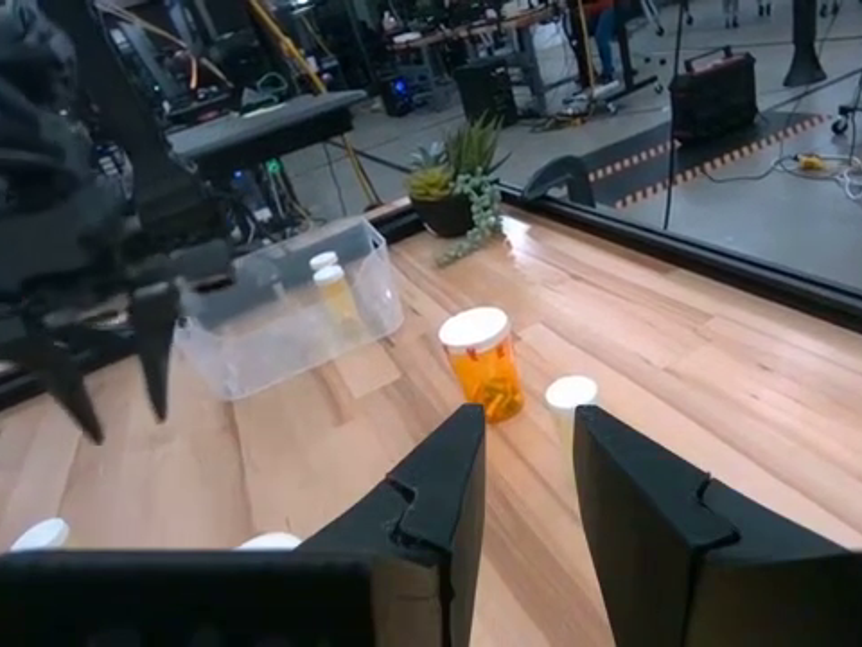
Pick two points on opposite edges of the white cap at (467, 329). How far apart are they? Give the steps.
Actual span ≈ 4.7 cm
Edge pixels: (440, 329), (509, 329)
Span in pixels = 509 - 440 = 69 px
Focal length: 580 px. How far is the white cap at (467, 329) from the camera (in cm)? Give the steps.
Distance = focal length · actual span / span in pixels = 580 · 4.7 / 69 = 39.5 cm
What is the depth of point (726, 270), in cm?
47.3
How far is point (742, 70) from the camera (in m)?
3.34
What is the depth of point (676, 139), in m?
3.42
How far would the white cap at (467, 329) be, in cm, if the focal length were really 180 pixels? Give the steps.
Distance = focal length · actual span / span in pixels = 180 · 4.7 / 69 = 12.3 cm
